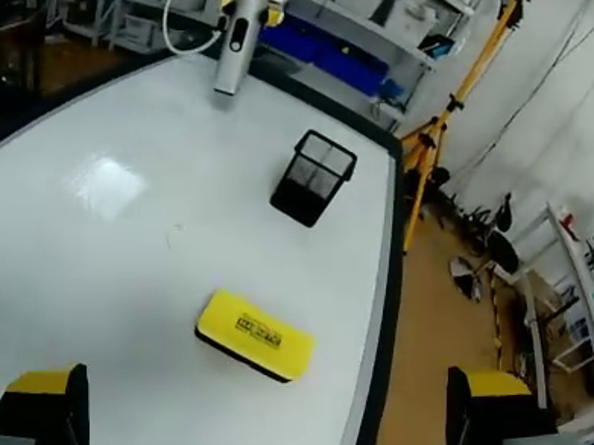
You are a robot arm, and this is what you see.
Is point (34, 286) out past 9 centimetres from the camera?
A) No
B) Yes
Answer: B)
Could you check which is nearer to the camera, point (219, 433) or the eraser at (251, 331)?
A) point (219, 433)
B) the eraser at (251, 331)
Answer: A)
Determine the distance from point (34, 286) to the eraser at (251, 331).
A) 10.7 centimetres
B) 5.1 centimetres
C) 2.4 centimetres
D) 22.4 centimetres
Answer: D)
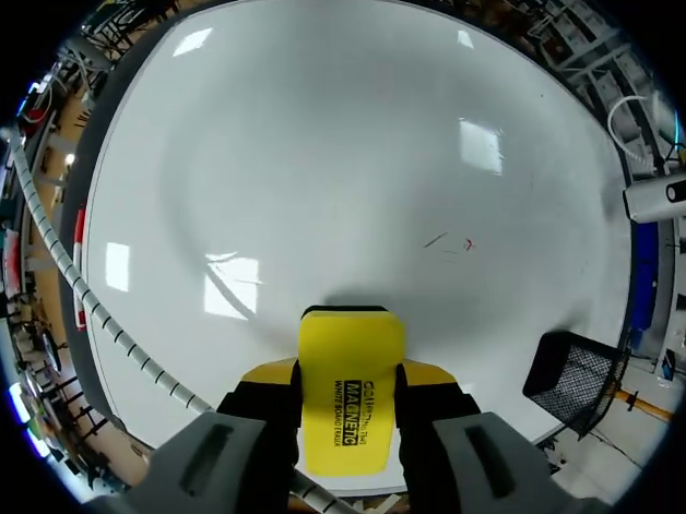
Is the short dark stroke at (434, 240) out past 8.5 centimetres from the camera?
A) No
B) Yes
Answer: B)
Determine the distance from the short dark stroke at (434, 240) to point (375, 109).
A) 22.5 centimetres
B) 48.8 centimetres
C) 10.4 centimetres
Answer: C)
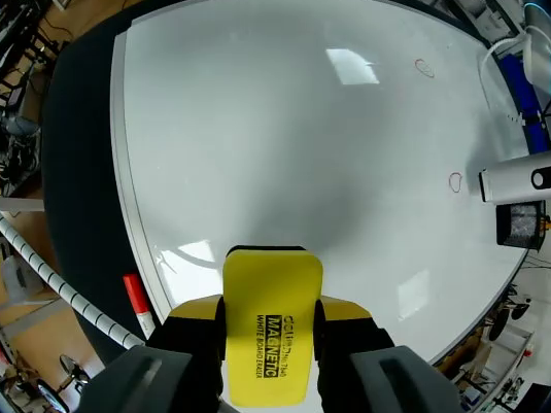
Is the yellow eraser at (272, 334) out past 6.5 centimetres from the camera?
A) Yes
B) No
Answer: A)
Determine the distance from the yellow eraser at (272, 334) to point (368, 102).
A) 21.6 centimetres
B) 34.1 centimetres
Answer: A)
